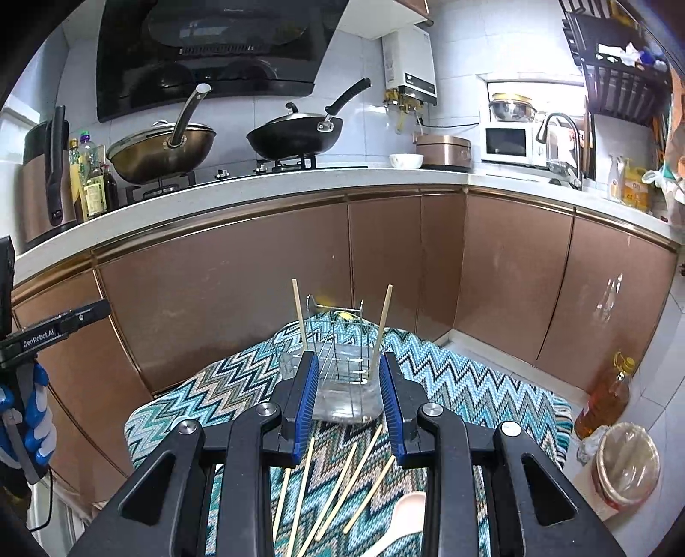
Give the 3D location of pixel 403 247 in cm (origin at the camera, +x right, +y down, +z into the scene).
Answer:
(16.5, -13.5, 77.8)

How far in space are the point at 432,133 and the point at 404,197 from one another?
3.642 ft

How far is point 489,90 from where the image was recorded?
109.2 centimetres

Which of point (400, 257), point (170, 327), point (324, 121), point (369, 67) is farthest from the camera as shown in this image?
point (369, 67)

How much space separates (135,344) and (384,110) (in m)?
1.521

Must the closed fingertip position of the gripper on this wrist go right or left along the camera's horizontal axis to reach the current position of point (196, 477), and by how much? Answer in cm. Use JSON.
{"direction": "left", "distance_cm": 4.2}

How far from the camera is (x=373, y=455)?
30.1 cm

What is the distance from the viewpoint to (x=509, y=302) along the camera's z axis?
91.8 cm

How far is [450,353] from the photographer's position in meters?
0.478

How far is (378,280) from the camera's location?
2.473 feet

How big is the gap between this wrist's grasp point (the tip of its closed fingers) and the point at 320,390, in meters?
0.219

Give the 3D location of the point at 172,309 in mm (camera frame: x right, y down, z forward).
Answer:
(-334, 34, 419)

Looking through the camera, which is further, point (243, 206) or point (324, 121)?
point (324, 121)

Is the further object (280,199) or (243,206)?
(280,199)

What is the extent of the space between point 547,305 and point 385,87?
1.372 meters

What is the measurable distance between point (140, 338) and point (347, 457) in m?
0.430

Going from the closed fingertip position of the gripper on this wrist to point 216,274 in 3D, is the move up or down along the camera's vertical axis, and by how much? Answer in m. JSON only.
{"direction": "up", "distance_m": 0.069}

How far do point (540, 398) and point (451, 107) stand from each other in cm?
165.0

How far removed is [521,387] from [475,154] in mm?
1415

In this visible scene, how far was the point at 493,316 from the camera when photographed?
3.269 ft

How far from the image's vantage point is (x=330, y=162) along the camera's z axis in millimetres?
1142

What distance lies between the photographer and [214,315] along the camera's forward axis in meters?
0.480

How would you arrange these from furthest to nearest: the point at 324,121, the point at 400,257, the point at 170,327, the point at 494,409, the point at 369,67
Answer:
the point at 369,67, the point at 400,257, the point at 324,121, the point at 170,327, the point at 494,409

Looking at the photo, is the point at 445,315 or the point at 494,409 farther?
the point at 445,315

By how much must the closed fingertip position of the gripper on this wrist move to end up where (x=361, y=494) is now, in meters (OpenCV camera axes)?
(0.014, 0.205, 0.118)

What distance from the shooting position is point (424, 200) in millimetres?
776

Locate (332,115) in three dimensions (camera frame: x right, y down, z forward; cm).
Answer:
(-4.4, -49.6, 62.4)
